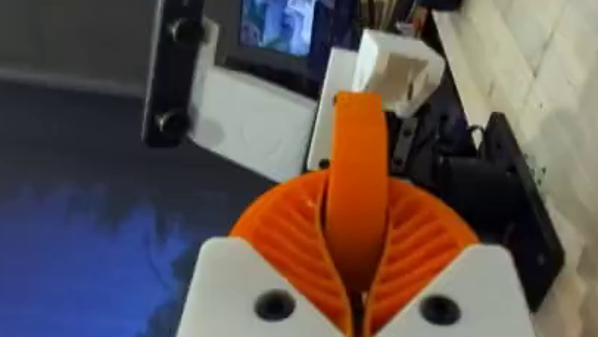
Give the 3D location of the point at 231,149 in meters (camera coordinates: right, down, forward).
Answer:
(-0.046, -0.013, 0.379)

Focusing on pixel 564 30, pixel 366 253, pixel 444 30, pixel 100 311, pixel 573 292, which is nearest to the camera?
pixel 366 253

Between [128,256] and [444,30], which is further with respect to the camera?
[128,256]

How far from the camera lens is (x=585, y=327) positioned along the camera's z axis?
1.140 feet

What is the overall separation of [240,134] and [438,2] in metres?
0.456

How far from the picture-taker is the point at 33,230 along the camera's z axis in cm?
271.4

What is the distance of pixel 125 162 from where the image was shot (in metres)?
3.074

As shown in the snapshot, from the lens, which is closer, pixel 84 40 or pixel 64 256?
pixel 64 256

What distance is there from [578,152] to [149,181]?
281.3cm

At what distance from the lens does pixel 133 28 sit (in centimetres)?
314.2

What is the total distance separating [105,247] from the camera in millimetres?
2687

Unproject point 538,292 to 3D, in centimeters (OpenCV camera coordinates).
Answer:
(18.3, 9.5, 40.1)

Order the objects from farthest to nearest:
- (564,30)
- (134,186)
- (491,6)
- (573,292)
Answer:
(134,186), (491,6), (564,30), (573,292)

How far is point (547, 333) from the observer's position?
396 mm

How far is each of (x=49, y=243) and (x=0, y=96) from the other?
1.178m

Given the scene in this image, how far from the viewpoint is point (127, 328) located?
2.425 meters

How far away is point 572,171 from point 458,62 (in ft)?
1.127

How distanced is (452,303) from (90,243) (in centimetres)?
278.6

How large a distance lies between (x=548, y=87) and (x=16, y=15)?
331.5cm

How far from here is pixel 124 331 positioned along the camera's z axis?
2414mm

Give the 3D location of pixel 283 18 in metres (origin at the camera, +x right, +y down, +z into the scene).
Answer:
(-0.047, -0.477, 1.706)

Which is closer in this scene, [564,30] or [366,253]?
[366,253]

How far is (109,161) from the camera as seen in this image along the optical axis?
3.069 metres
